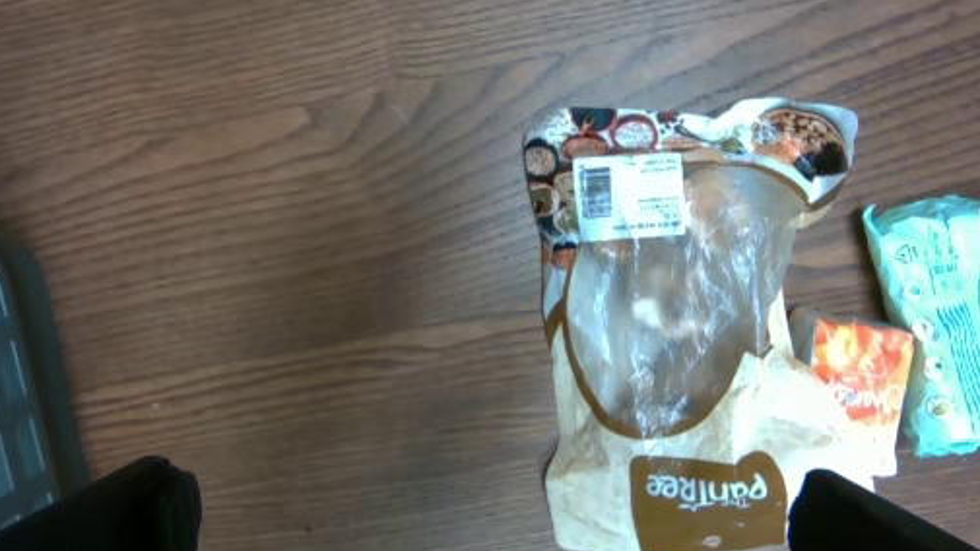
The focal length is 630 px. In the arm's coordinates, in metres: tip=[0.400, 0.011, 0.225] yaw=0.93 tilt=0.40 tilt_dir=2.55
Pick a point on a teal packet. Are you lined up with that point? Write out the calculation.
Teal packet: pixel (953, 243)
Going straight down, the gripper lands at: (494, 316)
Offset right in the image ≈ 0.219 m
Offset up in the image ≈ 0.040 m
Image right, in the arm's axes = (cos(yaw), sin(yaw)) = (cos(0.93), sin(0.93)) = (0.598, 0.802)
Image up, in the arm's axes = (-sin(yaw), cos(yaw)) = (-0.802, 0.598)
Move = offset right · image right + offset up · image up = 0.219 · (0.598, 0.802) + 0.040 · (-0.802, 0.598) = (0.099, 0.200) m
Goal = tip + move = (0.400, 0.011) + (0.099, 0.200) = (0.499, 0.211) m
Distance to move = √(0.099² + 0.200²) = 0.223 m
Lined up (within 0.02 m)? 0.223 ≥ 0.02, so no
